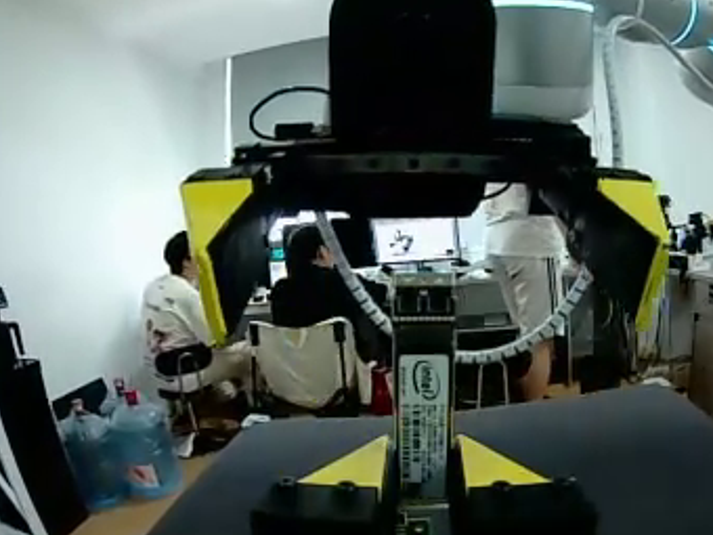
How far from the camera would you say the optical module at (422, 393) is? In meters, please.
Answer:
0.11
How far from the camera would you say the spot at pixel (118, 355) is? In meters, please.
Answer:
2.45
How far from the camera would you say the spot at pixel (160, 40) is? In meters, please.
Answer:
2.63
How far from the camera would you say the spot at pixel (231, 147) is? In meters, please.
Answer:
3.30
How far from the camera would you say the spot at pixel (611, 223) is? In meters, please.
Answer:
0.10
How far from the camera would you say the spot at pixel (409, 418) is? In meters, please.
Answer:
0.11
What is the depth value of the spot at pixel (699, 412)? In meters, please.
Answer:
0.44
How far from the camera would you say the spot at pixel (116, 112) is? In meters, please.
Answer:
2.48
